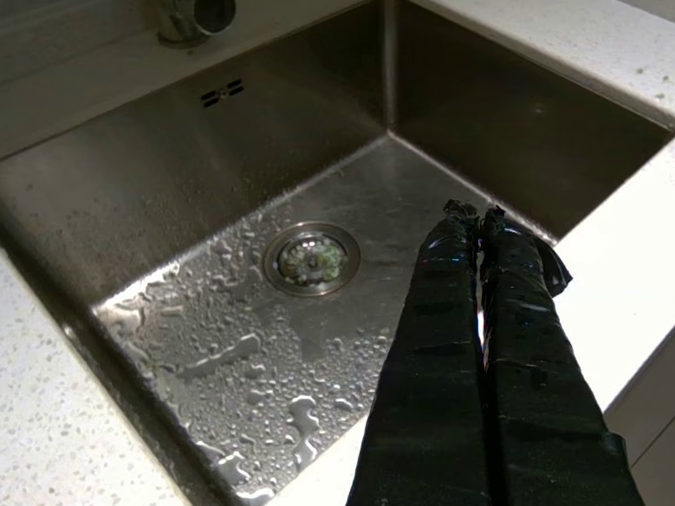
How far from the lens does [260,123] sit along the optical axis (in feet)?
2.214

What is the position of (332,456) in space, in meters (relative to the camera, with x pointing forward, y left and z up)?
(0.311, 0.002, -0.113)

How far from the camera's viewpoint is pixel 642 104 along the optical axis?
504 mm

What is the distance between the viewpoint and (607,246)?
15.28 inches

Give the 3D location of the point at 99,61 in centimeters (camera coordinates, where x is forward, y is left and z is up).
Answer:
(60.1, 22.9, 18.7)

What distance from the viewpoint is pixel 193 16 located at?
537mm

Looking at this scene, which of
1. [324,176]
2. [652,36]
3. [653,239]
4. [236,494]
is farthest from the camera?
[324,176]

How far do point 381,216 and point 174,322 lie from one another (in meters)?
0.276

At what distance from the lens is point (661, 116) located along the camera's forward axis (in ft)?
1.616

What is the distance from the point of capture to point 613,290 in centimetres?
36.3

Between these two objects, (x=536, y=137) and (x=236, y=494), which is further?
(x=536, y=137)

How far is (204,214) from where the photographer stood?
691mm

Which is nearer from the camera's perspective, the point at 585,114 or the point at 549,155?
the point at 585,114

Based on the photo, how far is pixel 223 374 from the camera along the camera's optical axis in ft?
1.948

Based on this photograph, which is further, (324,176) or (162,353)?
(324,176)

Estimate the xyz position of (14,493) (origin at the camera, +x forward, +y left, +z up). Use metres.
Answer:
(0.315, 0.167, -0.126)

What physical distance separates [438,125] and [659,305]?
45.1cm

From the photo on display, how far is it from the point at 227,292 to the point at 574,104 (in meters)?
0.430

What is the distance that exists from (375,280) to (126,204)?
27.4cm

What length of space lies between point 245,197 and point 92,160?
0.190 metres

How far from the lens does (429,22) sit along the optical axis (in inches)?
26.49

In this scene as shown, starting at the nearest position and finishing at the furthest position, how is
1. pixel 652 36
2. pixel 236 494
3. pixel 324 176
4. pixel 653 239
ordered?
pixel 653 239 < pixel 236 494 < pixel 652 36 < pixel 324 176

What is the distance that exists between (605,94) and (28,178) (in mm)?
542
